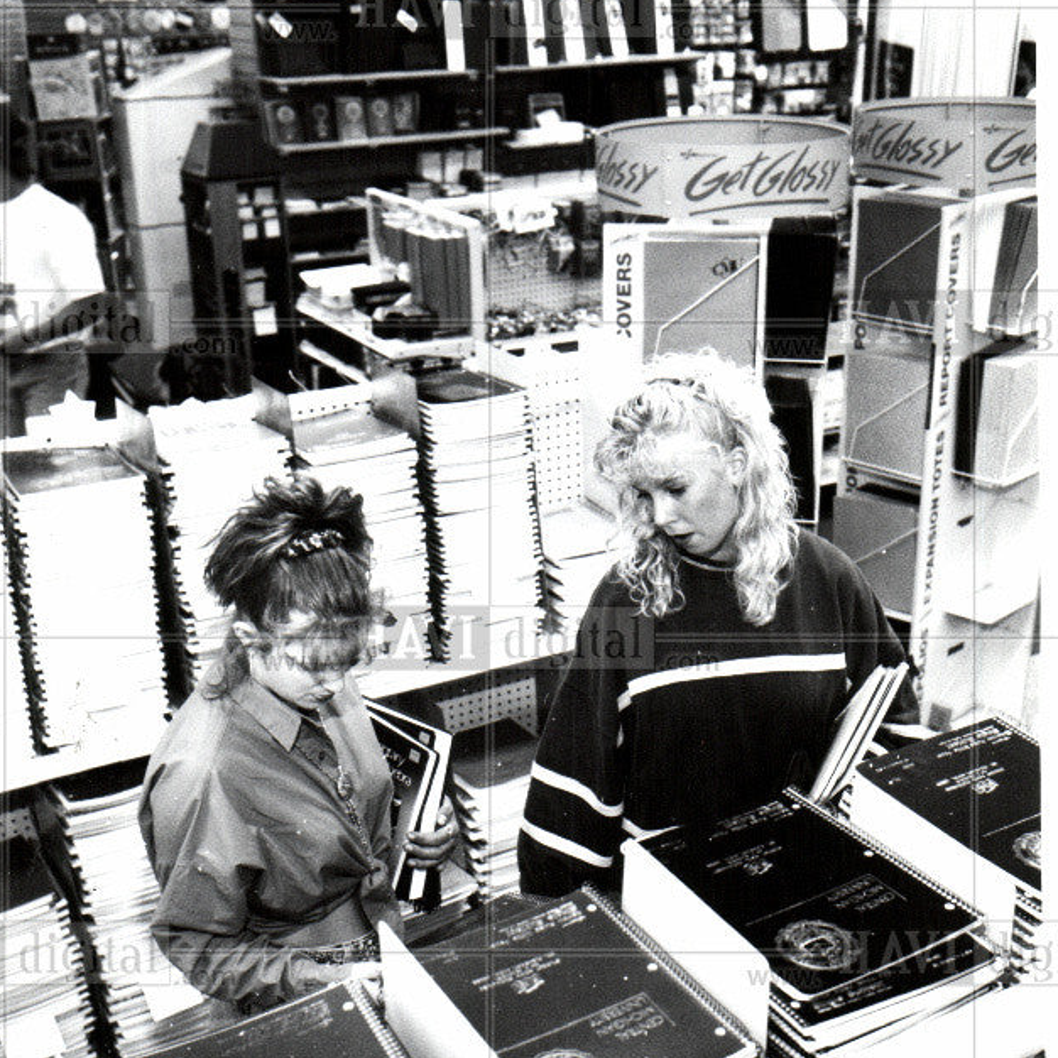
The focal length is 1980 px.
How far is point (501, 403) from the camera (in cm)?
214.3
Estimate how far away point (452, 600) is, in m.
2.136
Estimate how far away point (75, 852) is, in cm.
211.2
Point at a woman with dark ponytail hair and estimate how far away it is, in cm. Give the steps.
Pixel: (278, 768)
Opposite edges: (257, 1011), (303, 479)
Size in pixels = √((303 − 257)² + (1011 − 479)²) = 534 px
Actual size ≈ 50.0 cm
Distance = focal length × actual size / size in pixels = 1980 × 50.0 / 534 = 185.4 cm
